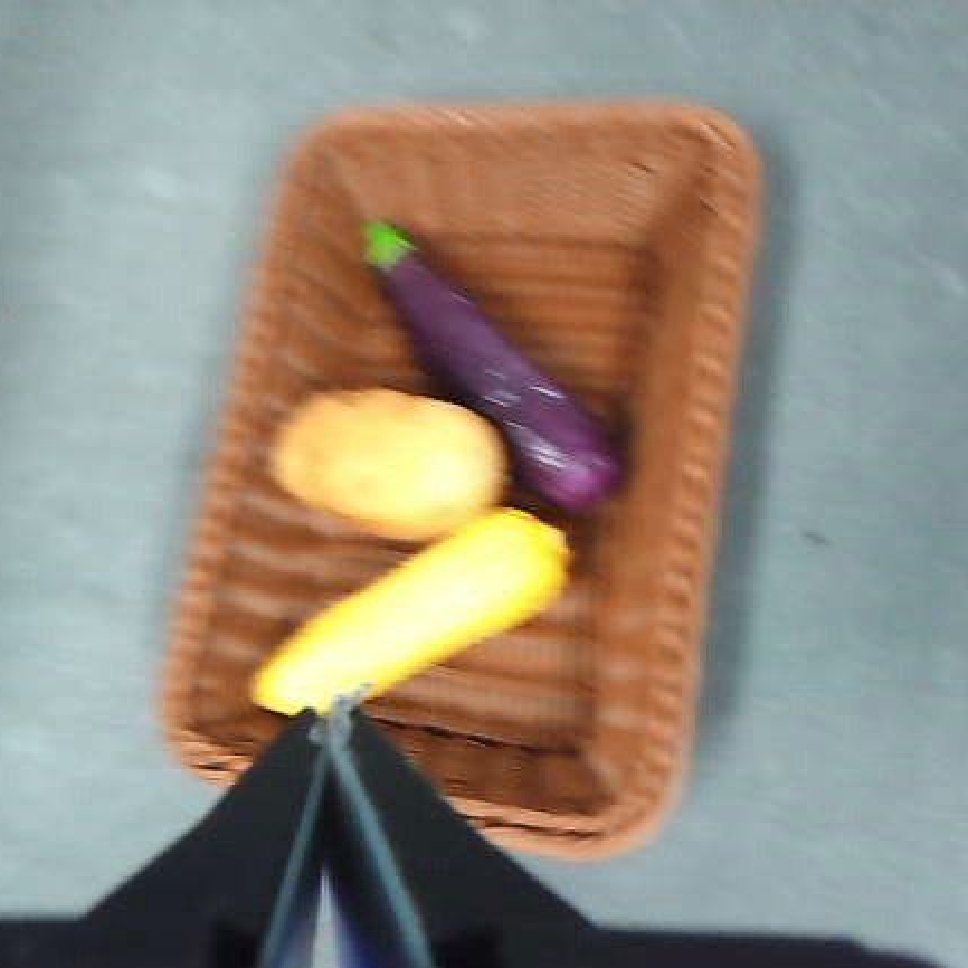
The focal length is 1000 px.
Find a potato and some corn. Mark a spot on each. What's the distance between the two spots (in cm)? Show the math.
Potato: pixel (405, 468), depth: about 37.8 cm
Corn: pixel (495, 571), depth: about 37.7 cm
Gap in the image plane: about 5.1 cm
Depth gap = 37.8 - 37.7 = 0.1 cm
Distance = sqrt(gap in the image plane^2 + depth gap^2) = sqrt(5.1^2 + 0.1^2) = 5.1 cm
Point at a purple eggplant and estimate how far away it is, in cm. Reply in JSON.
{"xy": [564, 459], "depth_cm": 38.6}
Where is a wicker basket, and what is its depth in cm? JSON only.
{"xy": [595, 224], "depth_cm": 44.1}
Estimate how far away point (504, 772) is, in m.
0.378
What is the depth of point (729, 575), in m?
0.410
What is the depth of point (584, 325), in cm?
44.5
